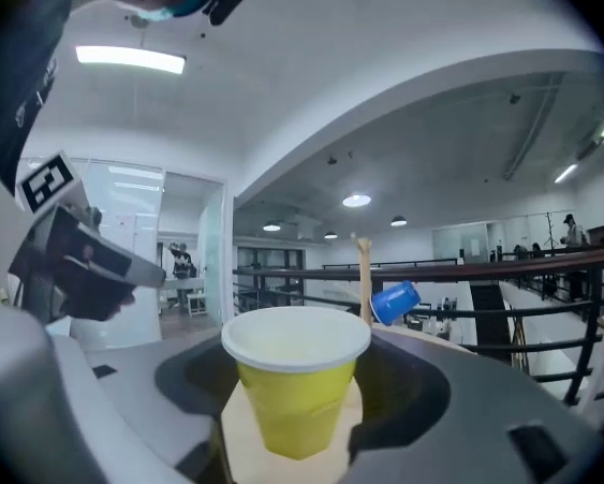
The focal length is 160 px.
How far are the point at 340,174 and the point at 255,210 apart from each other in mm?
2995

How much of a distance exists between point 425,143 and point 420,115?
0.822 m

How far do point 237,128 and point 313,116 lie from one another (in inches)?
77.51

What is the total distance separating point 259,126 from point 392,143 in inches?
99.94

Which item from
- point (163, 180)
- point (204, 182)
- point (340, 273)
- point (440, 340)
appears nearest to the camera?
point (440, 340)

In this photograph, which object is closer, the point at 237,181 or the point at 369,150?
the point at 237,181

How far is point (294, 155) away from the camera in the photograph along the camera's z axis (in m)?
1.567

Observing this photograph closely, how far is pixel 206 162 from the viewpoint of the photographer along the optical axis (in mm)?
2184

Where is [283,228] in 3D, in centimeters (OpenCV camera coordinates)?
(-60.2, -46.0, 530.9)

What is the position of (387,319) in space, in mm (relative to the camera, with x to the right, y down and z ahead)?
(155, 138, 255)

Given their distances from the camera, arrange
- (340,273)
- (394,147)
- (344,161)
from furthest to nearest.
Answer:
(344,161), (394,147), (340,273)

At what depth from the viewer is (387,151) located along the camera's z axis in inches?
118.82

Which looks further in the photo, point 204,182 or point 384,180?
point 384,180

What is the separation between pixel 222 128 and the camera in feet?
7.686

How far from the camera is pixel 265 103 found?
2.141 meters

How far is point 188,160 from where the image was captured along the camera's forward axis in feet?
6.535

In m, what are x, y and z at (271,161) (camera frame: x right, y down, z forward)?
(-0.347, -0.936, 1.767)

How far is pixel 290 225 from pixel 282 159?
12.388 feet

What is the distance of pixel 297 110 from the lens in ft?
5.026

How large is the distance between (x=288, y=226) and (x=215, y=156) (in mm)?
3352

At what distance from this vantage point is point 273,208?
565.2cm

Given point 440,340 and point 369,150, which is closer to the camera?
point 440,340

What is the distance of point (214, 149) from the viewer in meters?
2.263
